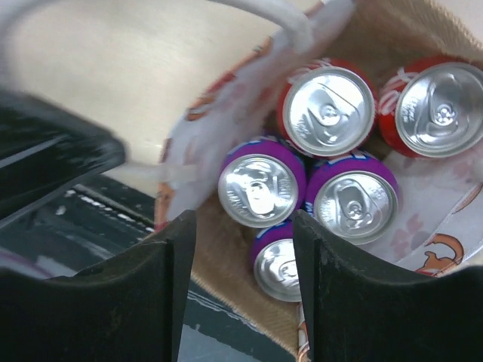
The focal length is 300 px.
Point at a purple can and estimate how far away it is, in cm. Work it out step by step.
Location: (351, 197)
Edge pixels: (314, 167), (392, 222)
Size in pixels = sqrt((392 - 314)^2 + (222 - 167)^2) = 95 px
True size: about 6.4 cm
Depth = focal length * true size / size in pixels = 300 * 6.4 / 95 = 20.2 cm
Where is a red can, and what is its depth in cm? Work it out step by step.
Location: (326, 108)
Edge pixels: (322, 158), (330, 59)
Size in pixels = sqrt((330 - 322)^2 + (158 - 59)^2) = 99 px
True size: about 6.0 cm
Depth = focal length * true size / size in pixels = 300 * 6.0 / 99 = 18.2 cm
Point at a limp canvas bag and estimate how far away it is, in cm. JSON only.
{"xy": [247, 94], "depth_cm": 21.6}
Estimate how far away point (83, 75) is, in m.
0.319
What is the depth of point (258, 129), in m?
0.297
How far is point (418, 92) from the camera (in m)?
0.171
